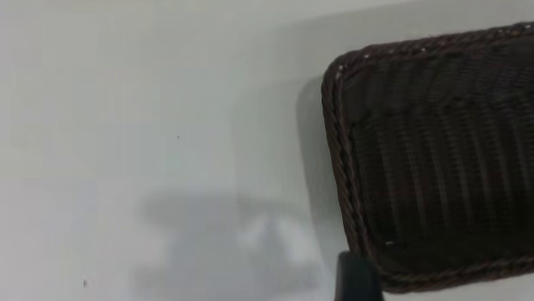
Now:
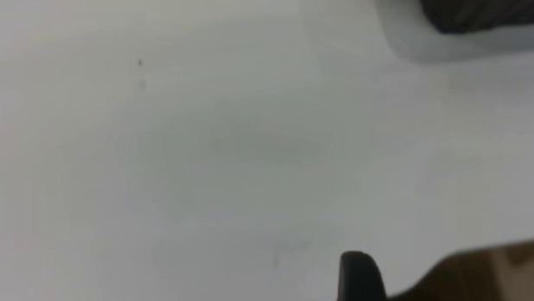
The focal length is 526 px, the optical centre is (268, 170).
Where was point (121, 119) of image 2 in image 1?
out of view
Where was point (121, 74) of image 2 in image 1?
out of view
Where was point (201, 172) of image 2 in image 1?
out of view
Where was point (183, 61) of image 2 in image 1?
[124, 285]
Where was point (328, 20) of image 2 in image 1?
[265, 237]
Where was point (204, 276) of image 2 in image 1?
out of view
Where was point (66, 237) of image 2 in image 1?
out of view
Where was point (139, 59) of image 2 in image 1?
[79, 285]
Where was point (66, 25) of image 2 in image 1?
[1, 247]
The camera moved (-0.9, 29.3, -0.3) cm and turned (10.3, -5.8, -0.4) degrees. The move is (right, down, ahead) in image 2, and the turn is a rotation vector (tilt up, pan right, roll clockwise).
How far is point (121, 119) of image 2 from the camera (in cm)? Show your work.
Same point in image 1: out of view, so can't triangulate
Depth ≈ 46.4 cm
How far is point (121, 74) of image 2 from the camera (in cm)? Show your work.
Same point in image 1: out of view, so can't triangulate
Depth ≈ 47.7 cm
